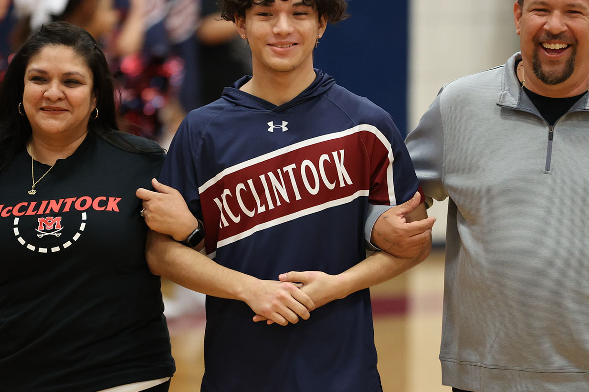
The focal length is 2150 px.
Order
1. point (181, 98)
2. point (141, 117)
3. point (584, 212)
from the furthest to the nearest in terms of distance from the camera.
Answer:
point (181, 98) → point (141, 117) → point (584, 212)

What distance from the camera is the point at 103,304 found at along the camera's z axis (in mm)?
4931

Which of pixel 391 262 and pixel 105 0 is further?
pixel 105 0

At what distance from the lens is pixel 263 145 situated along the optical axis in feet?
16.4

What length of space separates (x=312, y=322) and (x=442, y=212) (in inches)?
489

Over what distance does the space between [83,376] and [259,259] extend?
1.61 ft

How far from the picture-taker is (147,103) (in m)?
11.1

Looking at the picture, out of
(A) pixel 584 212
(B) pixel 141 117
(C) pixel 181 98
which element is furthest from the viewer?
(C) pixel 181 98

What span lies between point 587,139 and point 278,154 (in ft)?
2.36

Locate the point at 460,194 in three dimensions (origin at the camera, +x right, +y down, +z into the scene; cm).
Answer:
(39, 0, 510)

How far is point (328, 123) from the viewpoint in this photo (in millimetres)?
5063

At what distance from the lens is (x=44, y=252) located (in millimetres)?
4887

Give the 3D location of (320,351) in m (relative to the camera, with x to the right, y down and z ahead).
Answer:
(0.06, 0.36, 4.97)

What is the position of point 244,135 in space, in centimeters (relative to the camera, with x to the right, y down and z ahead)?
(-12, -14, 504)

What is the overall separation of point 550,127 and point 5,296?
133 cm

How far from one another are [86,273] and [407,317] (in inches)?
345

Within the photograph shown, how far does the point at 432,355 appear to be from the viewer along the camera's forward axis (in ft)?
39.2

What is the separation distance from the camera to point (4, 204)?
5007mm

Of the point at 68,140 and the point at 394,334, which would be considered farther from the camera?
the point at 394,334

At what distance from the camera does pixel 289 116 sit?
507cm

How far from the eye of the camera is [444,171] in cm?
523

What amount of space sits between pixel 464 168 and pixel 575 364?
547 millimetres

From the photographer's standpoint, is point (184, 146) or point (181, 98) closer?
point (184, 146)
